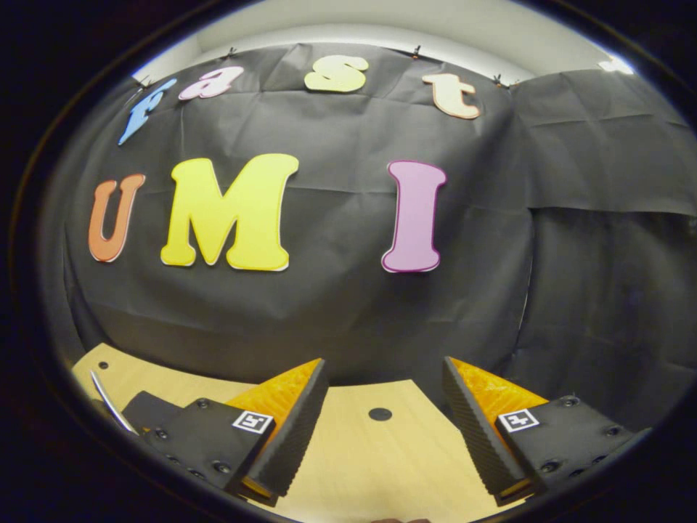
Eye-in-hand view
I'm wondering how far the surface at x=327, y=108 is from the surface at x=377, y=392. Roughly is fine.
approximately 96 centimeters
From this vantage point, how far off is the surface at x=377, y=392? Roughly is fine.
approximately 58 centimeters
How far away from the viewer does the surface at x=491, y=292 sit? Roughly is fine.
approximately 61 centimeters
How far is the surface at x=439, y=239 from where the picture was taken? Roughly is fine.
approximately 58 centimeters
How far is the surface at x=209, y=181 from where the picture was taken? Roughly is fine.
approximately 49 centimeters
